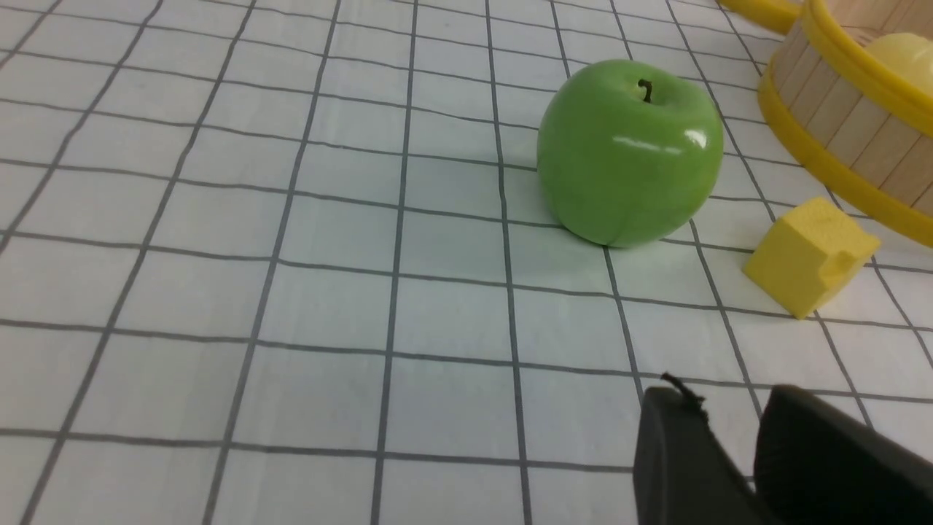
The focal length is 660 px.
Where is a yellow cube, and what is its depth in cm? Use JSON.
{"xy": [814, 250], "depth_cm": 28.1}
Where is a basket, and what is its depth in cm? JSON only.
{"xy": [847, 114], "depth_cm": 35.8}
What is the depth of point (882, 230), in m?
0.358
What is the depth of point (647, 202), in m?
0.272
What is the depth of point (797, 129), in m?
0.389
